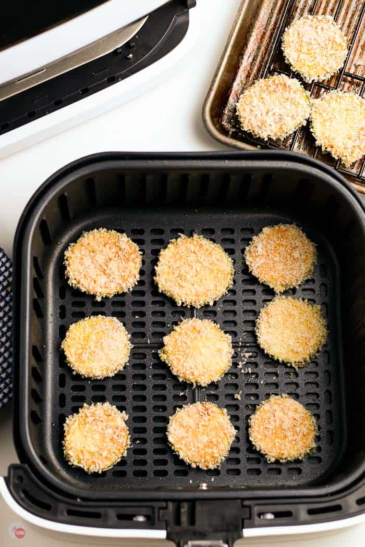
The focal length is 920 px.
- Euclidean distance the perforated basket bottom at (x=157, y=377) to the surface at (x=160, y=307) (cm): 5.3
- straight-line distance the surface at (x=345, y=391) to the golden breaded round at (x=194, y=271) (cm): 14.3
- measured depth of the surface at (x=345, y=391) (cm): 68.2
